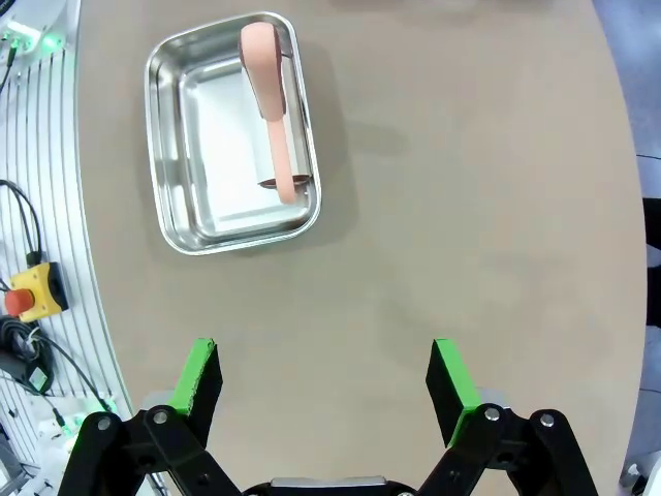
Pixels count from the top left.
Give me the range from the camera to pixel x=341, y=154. 0.315 m
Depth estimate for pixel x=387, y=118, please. 0.310 m
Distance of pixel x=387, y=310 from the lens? 0.328 m
